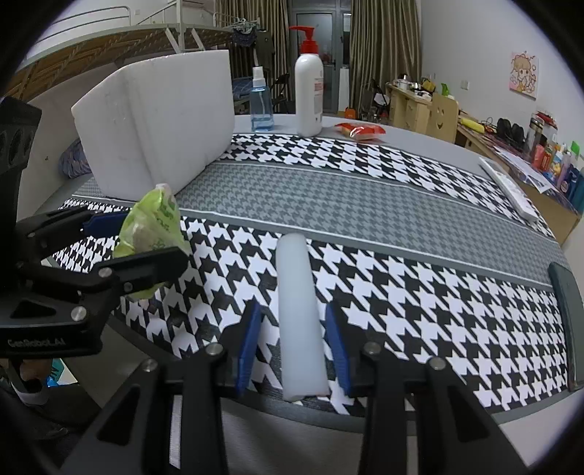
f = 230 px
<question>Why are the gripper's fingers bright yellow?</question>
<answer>They aren't yellow; they're black.</answer>
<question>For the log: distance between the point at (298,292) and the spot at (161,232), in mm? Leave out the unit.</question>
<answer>84</answer>
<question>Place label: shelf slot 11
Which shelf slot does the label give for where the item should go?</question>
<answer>The label says shelf slot 11.</answer>
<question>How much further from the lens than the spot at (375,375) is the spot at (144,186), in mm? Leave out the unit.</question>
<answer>138</answer>
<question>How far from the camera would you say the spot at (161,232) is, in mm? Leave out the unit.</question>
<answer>103</answer>
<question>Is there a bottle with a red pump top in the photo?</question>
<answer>Yes, a white bottle with a red pump top stands at the far side of the table.</answer>
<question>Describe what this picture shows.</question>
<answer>A black gripper is over a table with a black-and-white checkered pattern, with a slim white object between its fingers and bottles and household items further back.</answer>
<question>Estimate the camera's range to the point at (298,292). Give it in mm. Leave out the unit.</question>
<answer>128</answer>
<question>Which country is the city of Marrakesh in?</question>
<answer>Morocco</answer>
